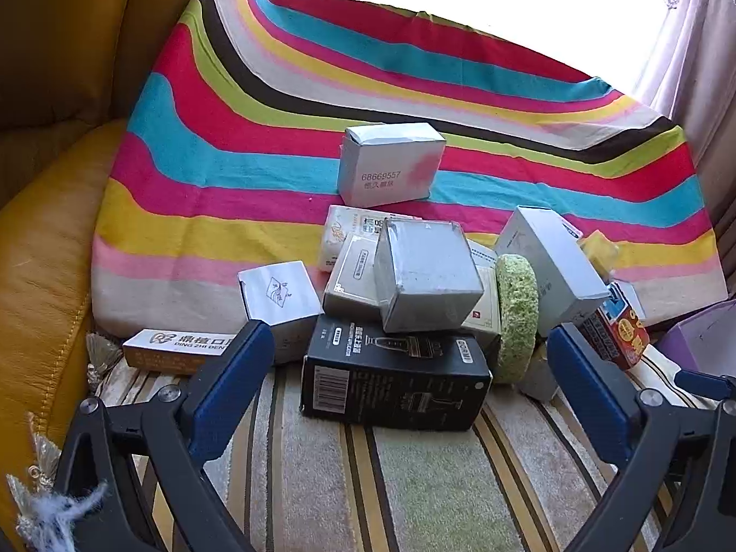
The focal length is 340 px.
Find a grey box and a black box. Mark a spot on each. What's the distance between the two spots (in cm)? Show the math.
Grey box: pixel (429, 286), depth ≈ 14.2 cm
Black box: pixel (365, 374), depth ≈ 13.2 cm
Difference in the image plane ≈ 4.6 cm
Depth difference = 14.2 − 13.2 = 1.0 cm
Total distance = √(difference in the image plane² + depth difference²) = √(4.6² + 1.0²) = 4.7 cm
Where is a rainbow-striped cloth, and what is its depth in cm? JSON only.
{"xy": [222, 182], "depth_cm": 27.8}
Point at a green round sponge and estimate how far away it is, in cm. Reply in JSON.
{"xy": [517, 283], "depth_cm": 17.3}
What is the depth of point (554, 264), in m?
0.190
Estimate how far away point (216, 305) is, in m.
0.189
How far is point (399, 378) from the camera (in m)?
0.134
